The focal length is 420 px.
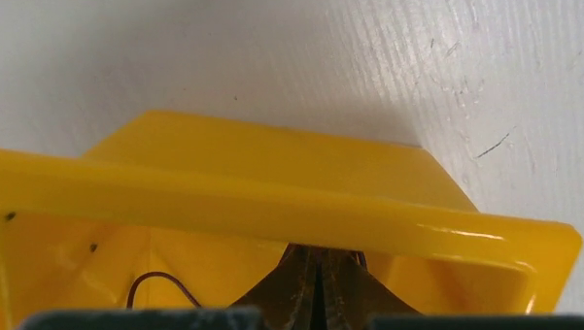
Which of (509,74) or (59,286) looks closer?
(59,286)

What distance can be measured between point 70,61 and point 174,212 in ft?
0.316

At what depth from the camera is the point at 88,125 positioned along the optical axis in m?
0.153

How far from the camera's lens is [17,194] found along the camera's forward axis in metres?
0.075

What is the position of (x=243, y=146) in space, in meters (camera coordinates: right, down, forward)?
(-0.014, -0.006, 0.123)

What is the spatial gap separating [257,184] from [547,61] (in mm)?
123

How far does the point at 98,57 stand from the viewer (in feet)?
0.476

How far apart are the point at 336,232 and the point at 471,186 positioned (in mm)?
102

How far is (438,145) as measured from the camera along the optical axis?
15.3 centimetres

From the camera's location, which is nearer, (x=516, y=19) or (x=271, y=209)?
(x=271, y=209)

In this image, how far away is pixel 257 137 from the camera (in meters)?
0.134

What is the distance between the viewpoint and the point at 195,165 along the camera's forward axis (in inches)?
4.04

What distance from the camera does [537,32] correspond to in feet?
0.457

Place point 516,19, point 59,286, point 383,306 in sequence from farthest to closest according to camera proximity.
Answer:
point 516,19 > point 59,286 > point 383,306

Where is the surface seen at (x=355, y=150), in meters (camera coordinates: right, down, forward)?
(0.020, -0.005, 0.136)

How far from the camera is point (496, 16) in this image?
0.452ft

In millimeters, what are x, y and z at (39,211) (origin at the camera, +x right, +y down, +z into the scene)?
(-45, 8, 77)

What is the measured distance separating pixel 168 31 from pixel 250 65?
0.028m

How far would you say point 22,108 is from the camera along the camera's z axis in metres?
0.151

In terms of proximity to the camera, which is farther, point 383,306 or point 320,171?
point 320,171

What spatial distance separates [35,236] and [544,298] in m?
0.105

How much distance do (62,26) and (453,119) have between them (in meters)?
0.136

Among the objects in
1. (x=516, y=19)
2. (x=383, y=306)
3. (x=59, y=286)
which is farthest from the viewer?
(x=516, y=19)
